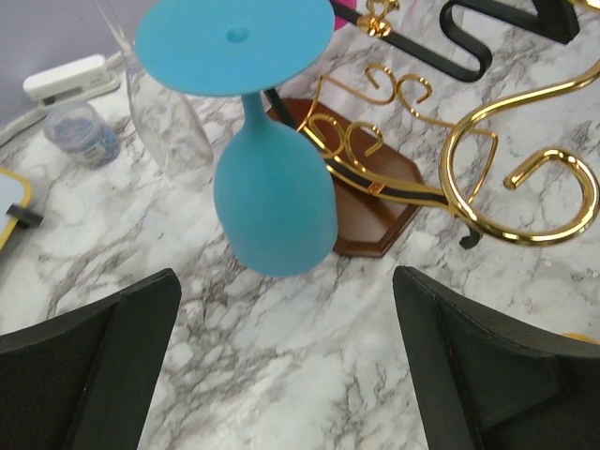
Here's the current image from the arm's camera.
Q1. Distance of the small jar from the lens? No need to be exact.
A1. 40 centimetres

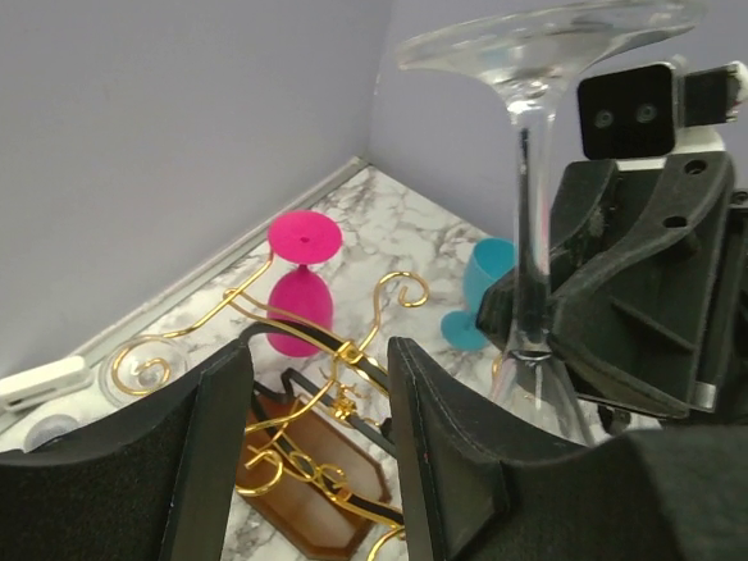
Q2. Distance of the rack at column 313, row 465 from the lens? No need to be exact.
A2. 51 centimetres

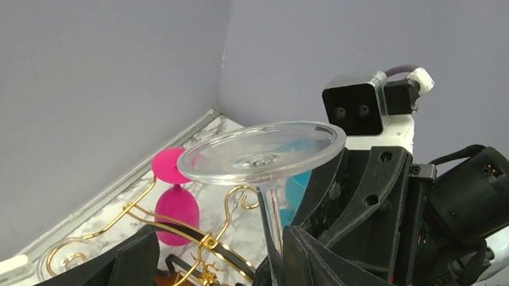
Q3. Distance of the stem at column 273, row 239 from the lens? No need to be exact.
A3. 16 centimetres

